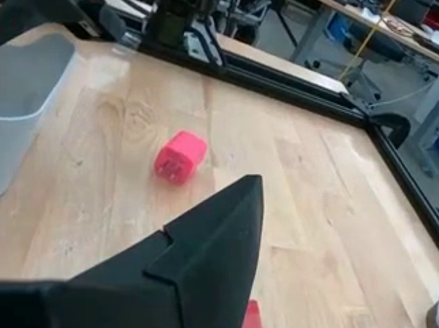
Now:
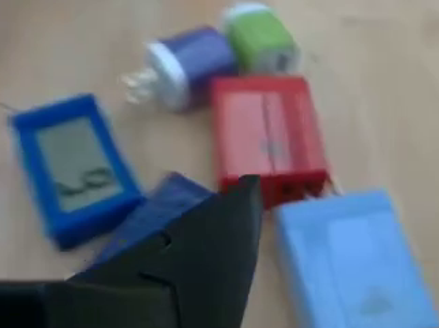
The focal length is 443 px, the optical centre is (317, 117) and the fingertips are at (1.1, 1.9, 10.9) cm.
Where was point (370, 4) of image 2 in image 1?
[289, 236]
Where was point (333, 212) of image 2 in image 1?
out of view
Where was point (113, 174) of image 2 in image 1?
out of view
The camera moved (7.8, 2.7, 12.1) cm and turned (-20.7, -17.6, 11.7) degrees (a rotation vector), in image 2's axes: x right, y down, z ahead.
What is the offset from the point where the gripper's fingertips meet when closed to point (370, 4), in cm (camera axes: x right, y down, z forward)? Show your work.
In image 1: (289, 236)
Lens distortion: small
With the camera's turn undone = (289, 236) rotated by (20.7, 17.6, -11.7) degrees = (435, 63)
Disparity in x = 435 - 370 = 65 px
Pixels from centre = 435 - 317 = 118 px
Depth = (focal length · move right - pixels from centre · move ahead) / disparity = (443 · 7.8 - 118 · 12.1) / 65 = (3455.4 - 1427.8) / 65 = 2027.6 / 65 = 31.2 cm
Right of the camera = (x - centre x) · depth / focal length = (370 - 317) · 31.2 / 443 = 3.7 cm
Down from the camera = (y - centre y) · depth / focal length = (4 - 117) · 31.2 / 443 = -8.0 cm
From the fingertips = (right, down, depth) - fingertips = (3.7, -8.0, 31.2) - (1.1, 1.9, 10.9) = (2.6, -9.9, 20.3) cm
Between the fingers? no
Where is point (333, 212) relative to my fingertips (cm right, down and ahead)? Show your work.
In image 1: out of view, so can't triangulate
Depth ≈ 16.7 cm
Right of the camera = (x - centre x) · depth / focal length = (333 - 317) · 16.7 / 443 = 0.6 cm
Down from the camera = (y - centre y) · depth / focal length = (212 - 117) · 16.7 / 443 = 3.6 cm
From the fingertips = (right, down, depth) - fingertips = (0.6, 3.6, 16.7) - (1.1, 1.9, 10.9) = (-0.5, 1.7, 5.8) cm
Between the fingers? no
